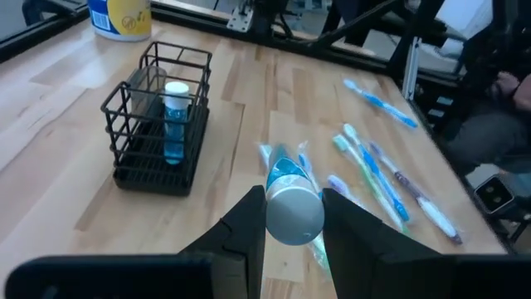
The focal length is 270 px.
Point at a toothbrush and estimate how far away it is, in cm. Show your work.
Position in the image: (373, 99)
Edge pixels: (343, 80), (416, 126)
Size in pixels = sqrt((416 - 343)**2 + (126 - 80)**2) = 86 px
Physical size ~ 19.0 cm
Distance from the camera = focal length * physical size / size in pixels = 270 * 19.0 / 86 = 59.7 cm
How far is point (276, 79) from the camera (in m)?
0.556
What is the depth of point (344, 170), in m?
0.389
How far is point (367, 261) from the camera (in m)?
0.063
